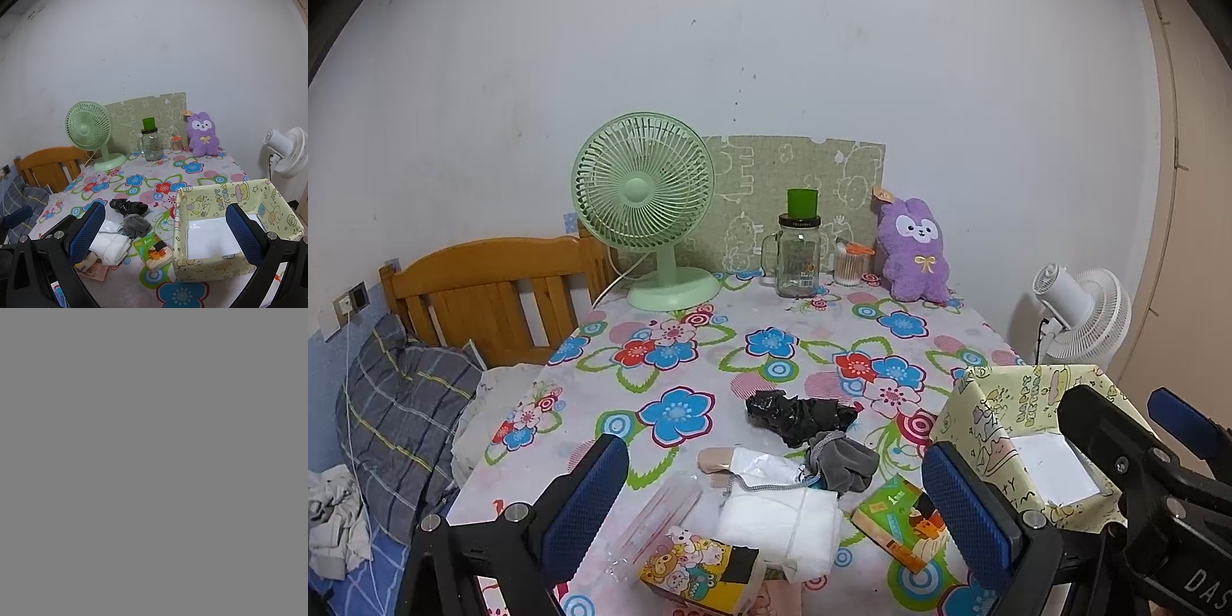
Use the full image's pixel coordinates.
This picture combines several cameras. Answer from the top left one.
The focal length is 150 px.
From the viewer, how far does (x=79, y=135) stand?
0.537m

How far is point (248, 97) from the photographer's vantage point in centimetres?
61.8

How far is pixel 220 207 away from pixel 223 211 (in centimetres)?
1.6

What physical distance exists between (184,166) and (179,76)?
0.435 metres

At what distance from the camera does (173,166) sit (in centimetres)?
57.1

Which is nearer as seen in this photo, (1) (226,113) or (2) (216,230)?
(2) (216,230)

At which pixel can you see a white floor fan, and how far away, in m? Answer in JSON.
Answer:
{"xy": [287, 151], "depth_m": 0.497}

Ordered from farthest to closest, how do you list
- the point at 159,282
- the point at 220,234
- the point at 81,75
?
the point at 81,75 > the point at 220,234 > the point at 159,282

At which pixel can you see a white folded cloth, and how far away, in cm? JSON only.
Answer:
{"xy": [109, 246], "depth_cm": 23.8}

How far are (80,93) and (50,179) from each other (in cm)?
68.3

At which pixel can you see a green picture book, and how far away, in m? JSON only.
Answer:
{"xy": [153, 251], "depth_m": 0.219}

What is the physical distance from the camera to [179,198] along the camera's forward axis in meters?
0.241

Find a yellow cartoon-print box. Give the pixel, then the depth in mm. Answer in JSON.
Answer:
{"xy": [209, 268], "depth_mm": 122}

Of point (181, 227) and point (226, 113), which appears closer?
point (181, 227)

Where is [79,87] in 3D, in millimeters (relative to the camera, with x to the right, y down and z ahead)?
(-422, -377, 685)

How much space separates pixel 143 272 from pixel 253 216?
260 millimetres

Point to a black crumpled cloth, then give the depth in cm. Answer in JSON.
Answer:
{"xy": [128, 206], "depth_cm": 34.6}

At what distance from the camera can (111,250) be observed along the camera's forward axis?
0.228 meters

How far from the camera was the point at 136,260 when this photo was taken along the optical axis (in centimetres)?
22.7

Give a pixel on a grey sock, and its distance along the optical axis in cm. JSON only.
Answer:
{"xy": [135, 226], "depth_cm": 27.2}

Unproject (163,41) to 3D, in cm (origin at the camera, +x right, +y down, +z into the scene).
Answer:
(3.4, -56.3, 56.7)

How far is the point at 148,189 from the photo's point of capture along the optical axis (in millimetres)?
455

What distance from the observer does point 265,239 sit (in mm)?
52
